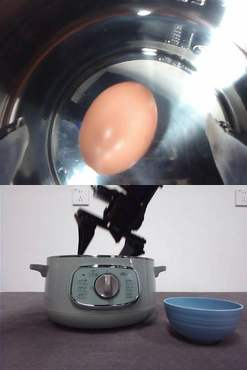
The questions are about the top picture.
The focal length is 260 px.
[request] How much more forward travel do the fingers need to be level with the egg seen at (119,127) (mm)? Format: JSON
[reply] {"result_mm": 6}
